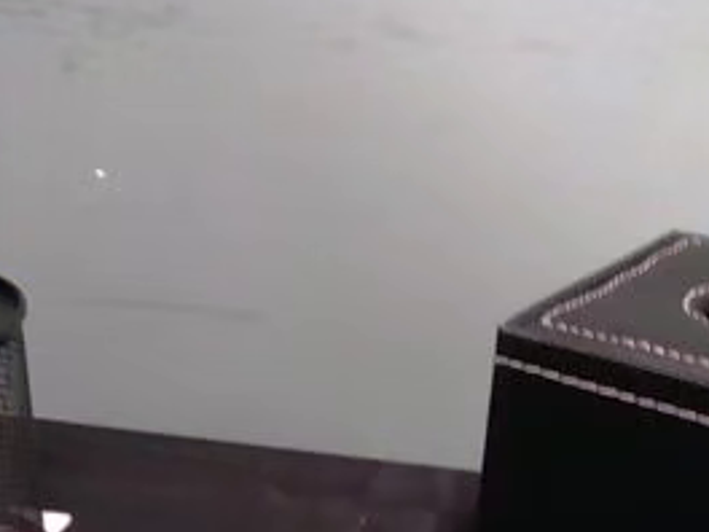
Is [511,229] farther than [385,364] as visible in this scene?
No

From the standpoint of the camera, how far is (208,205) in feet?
2.277

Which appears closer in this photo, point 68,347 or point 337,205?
point 337,205

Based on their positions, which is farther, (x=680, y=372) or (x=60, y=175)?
(x=60, y=175)

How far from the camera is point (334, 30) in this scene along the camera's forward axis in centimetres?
64.4

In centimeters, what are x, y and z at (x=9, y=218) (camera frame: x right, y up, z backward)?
(-24.1, 3.4, -72.2)

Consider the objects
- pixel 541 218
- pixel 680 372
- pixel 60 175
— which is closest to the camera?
pixel 680 372

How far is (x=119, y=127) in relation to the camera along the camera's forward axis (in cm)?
68.7

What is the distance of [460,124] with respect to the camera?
64.9cm

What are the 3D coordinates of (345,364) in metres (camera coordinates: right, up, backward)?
(-0.007, -0.067, -0.715)

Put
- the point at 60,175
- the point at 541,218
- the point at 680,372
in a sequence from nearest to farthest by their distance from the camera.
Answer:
the point at 680,372
the point at 541,218
the point at 60,175

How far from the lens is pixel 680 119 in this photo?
62.8 cm

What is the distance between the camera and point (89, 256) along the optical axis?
721 millimetres

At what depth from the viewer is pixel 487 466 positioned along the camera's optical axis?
0.323 meters

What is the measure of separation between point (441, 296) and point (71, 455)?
1.060 ft

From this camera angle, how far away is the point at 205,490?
39.6cm

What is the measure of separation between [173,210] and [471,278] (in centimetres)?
19.7

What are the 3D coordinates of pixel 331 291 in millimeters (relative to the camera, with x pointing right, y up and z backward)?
(-16, -18, -698)

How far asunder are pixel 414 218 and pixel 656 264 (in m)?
0.305

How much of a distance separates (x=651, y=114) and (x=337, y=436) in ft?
0.941

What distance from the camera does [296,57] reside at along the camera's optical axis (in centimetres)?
65.3

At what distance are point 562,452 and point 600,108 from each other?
36.3cm

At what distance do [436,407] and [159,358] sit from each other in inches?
7.69
